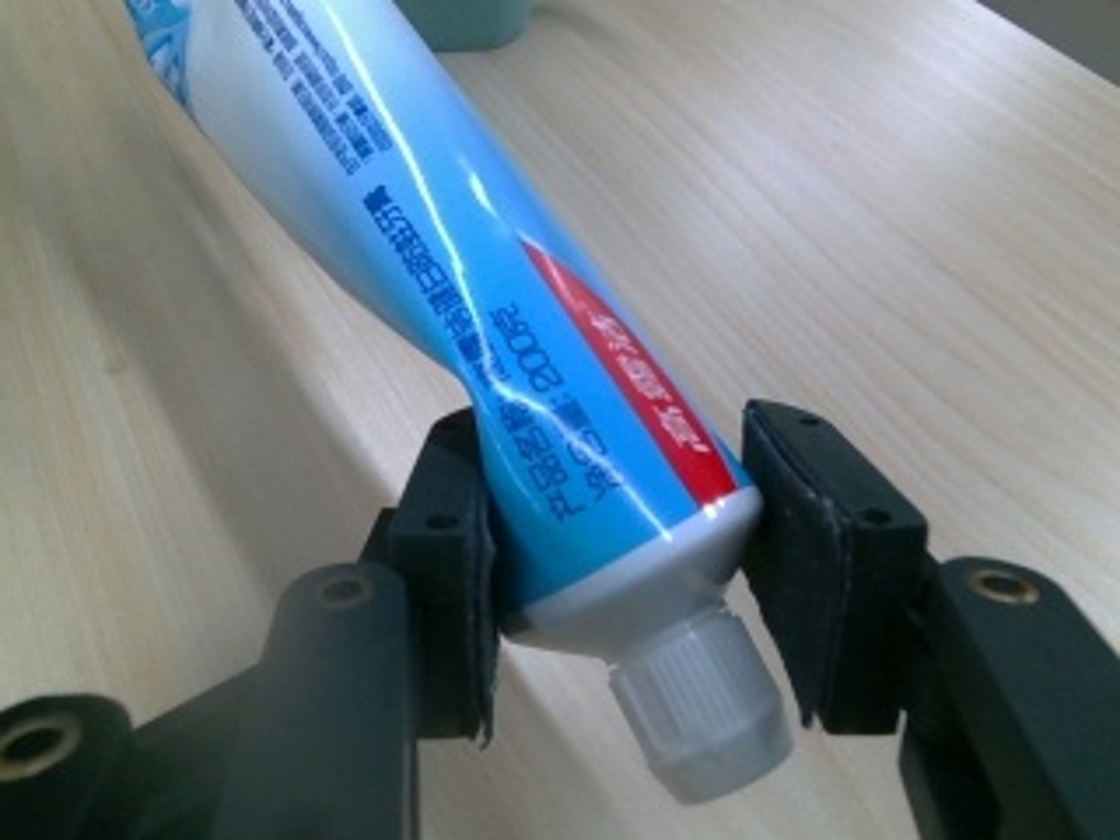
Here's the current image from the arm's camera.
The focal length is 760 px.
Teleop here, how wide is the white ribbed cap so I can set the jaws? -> Roughly 0.016 metres
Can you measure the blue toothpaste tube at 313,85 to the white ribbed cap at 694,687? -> Roughly 0.085 metres
